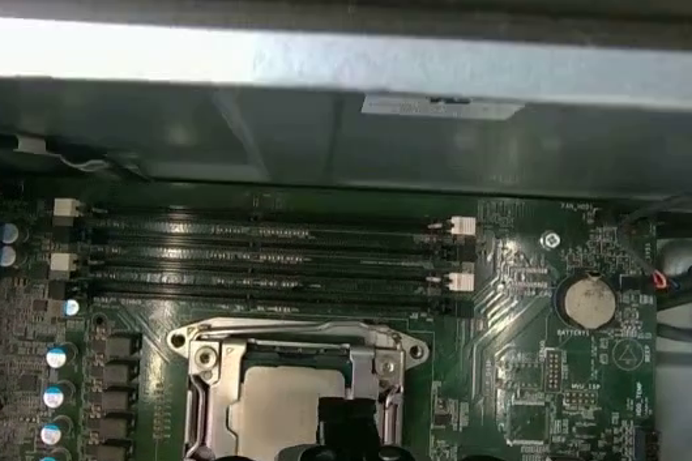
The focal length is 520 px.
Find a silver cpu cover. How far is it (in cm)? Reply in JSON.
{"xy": [259, 372], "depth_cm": 19.6}
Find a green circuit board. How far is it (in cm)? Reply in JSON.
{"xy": [520, 385], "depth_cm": 20.4}
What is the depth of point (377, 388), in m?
0.196
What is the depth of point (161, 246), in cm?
20.5
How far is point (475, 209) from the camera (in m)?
0.208
